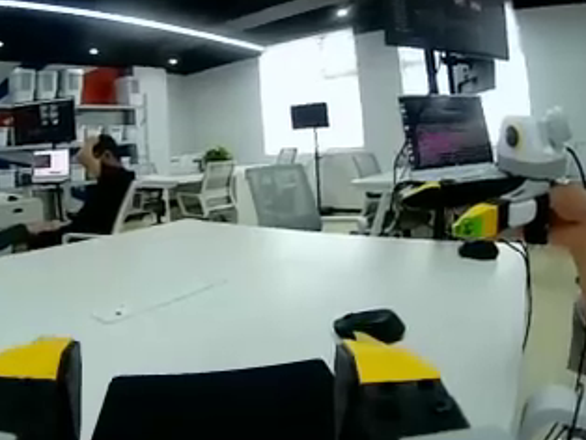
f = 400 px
depth of pixel column 155, row 366
Answer in a sentence. In camera coordinates, pixel column 155, row 366 has a depth of 0.45 m.
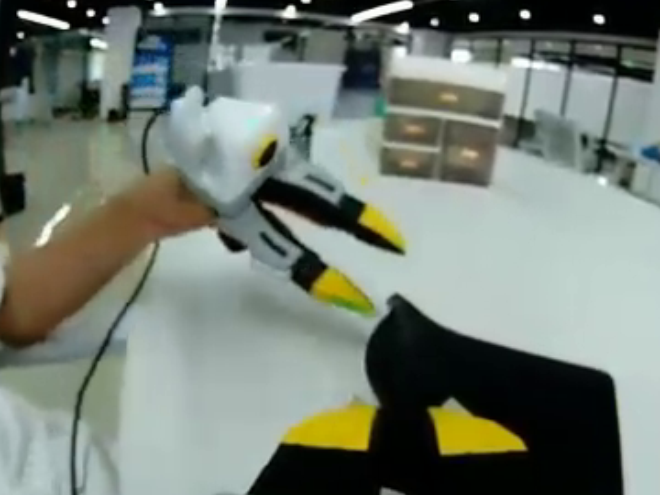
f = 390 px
depth of pixel column 402, row 134
Answer in a sentence. In camera coordinates, pixel column 402, row 134 has a depth of 0.70 m.
